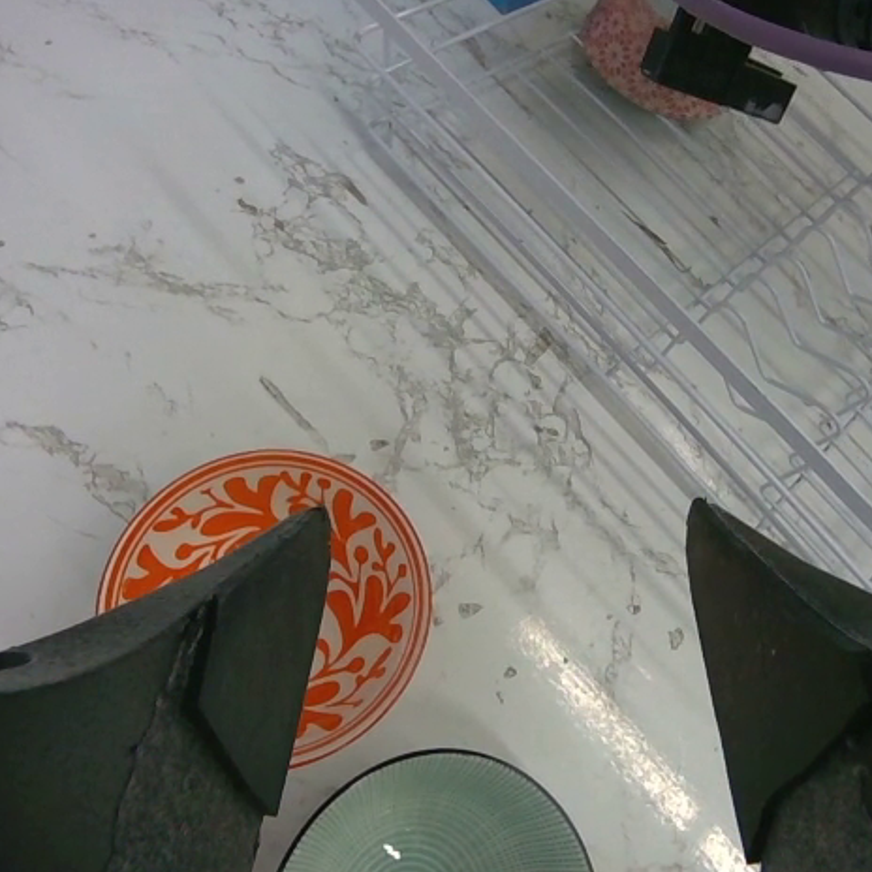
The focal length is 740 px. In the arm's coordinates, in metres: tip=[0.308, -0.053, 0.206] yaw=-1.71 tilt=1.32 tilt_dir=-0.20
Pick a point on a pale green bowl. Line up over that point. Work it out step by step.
Pale green bowl: pixel (436, 827)
Spot straight below the gripper: (429, 635)
Error right in the picture ≈ 0.010 m
Error up in the picture ≈ -0.065 m
Picture right, in the arm's axes = (cos(yaw), sin(yaw)) = (cos(-1.71), sin(-1.71)) = (-0.139, -0.990)
Picture up, in the arm's axes = (-sin(yaw), cos(yaw)) = (0.990, -0.139)
Move = error right · picture right + error up · picture up = 0.010 · (-0.139, -0.990) + (-0.065) · (0.990, -0.139) = (-0.066, -0.001) m
Goal = tip + move = (0.308, -0.053) + (-0.066, -0.001) = (0.242, -0.054) m
Length of the move = √((-0.066)² + (-0.001)²) = 0.066 m
Lined up already (within 0.02 m)? 0.066 ≥ 0.02, so no
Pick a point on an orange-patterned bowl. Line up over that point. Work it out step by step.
Orange-patterned bowl: pixel (213, 532)
Spot straight below the gripper: (429, 635)
Error right in the picture ≈ -0.086 m
Error up in the picture ≈ 0.042 m
Picture right, in the arm's axes = (cos(yaw), sin(yaw)) = (cos(-1.71), sin(-1.71)) = (-0.139, -0.990)
Picture up, in the arm's axes = (-sin(yaw), cos(yaw)) = (0.990, -0.139)
Move = error right · picture right + error up · picture up = -0.086 · (-0.139, -0.990) + 0.042 · (0.990, -0.139) = (0.054, 0.079) m
Goal = tip + move = (0.308, -0.053) + (0.054, 0.079) = (0.362, 0.026) m
Length of the move = √(0.054² + 0.079²) = 0.096 m
Lined up already (within 0.02 m)? 0.096 ≥ 0.02, so no
